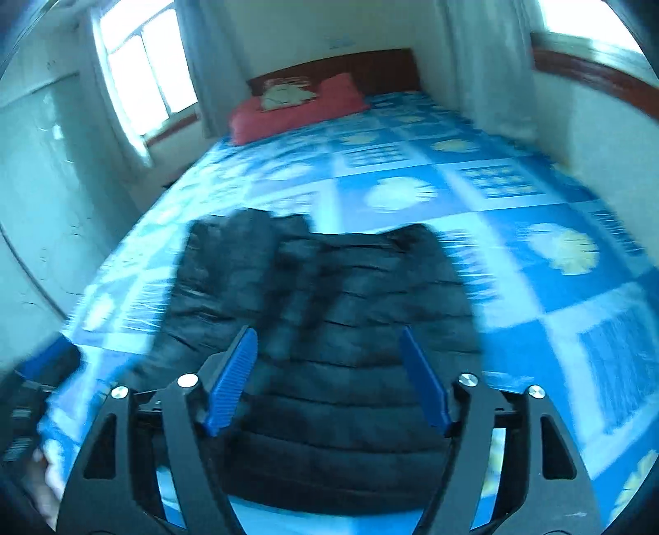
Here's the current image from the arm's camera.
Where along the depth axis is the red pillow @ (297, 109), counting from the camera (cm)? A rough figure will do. 125cm
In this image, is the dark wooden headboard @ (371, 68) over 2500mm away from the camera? no
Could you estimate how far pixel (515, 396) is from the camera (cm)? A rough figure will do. 6cm
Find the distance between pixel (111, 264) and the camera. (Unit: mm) 626mm
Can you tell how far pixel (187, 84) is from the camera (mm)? 1489mm
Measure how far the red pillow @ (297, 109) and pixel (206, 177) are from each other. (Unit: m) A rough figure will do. 0.68m
